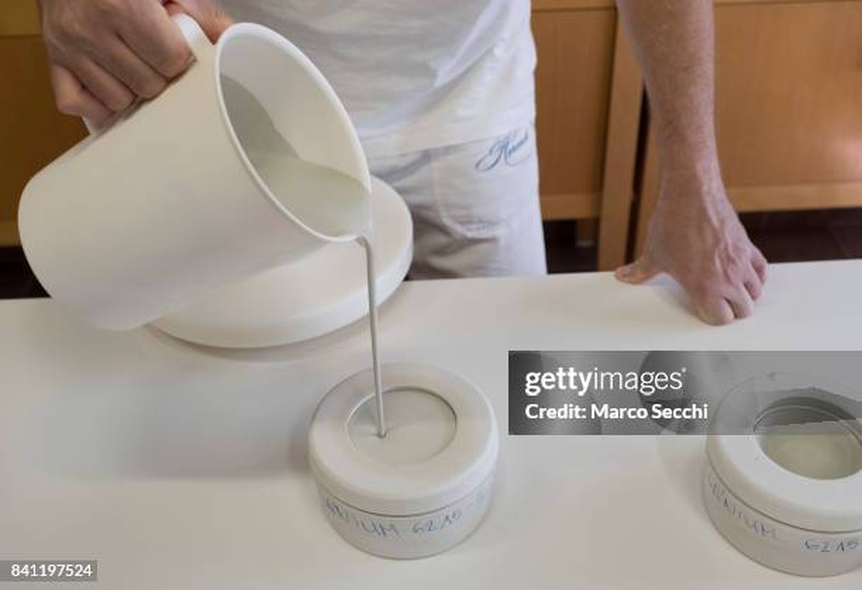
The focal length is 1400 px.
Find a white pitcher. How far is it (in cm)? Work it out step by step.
Pixel: (199, 185)
Opposite edges: (38, 278), (340, 103)
Size in pixels = sqrt((340 - 38)^2 + (278 - 103)^2) = 349 px
True size ≈ 22.3 cm
Distance = focal length * true size / size in pixels = 1400 * 22.3 / 349 = 89.5 cm
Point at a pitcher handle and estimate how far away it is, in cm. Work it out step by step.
Pixel: (193, 45)
Opposite edges: (89, 131), (202, 28)
Size in pixels = sqrt((202 - 89)^2 + (131 - 28)^2) = 153 px
True size ≈ 9.7 cm
Distance = focal length * true size / size in pixels = 1400 * 9.7 / 153 = 88.8 cm
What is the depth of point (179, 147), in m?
0.854
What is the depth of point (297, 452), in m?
1.028
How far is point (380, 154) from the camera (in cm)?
132.2
